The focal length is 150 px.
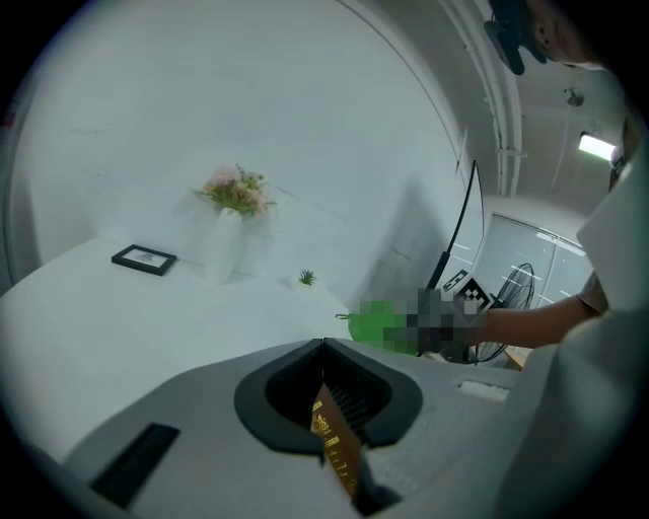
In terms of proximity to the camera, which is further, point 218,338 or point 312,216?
point 312,216

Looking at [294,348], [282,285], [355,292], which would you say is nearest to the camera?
[294,348]

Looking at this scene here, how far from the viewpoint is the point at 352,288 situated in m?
0.82

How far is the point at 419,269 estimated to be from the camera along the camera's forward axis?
3.988 feet

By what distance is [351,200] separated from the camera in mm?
611

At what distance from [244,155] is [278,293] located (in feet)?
1.44

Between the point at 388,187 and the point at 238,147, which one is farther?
the point at 388,187

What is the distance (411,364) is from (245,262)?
525 mm

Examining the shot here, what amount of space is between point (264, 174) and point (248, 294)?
14.19 inches

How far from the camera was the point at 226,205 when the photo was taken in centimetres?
31.4

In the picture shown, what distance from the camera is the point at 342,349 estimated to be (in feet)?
0.28

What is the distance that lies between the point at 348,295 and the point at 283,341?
57.0cm

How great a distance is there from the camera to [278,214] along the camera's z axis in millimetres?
484

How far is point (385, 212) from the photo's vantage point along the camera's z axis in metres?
0.74

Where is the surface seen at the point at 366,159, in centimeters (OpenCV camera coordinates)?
(17.6, -43.0, 57.5)

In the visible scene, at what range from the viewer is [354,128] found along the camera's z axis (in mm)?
494

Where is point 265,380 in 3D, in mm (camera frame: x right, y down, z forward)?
(-25, 50, 51)

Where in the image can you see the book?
(335, 435)
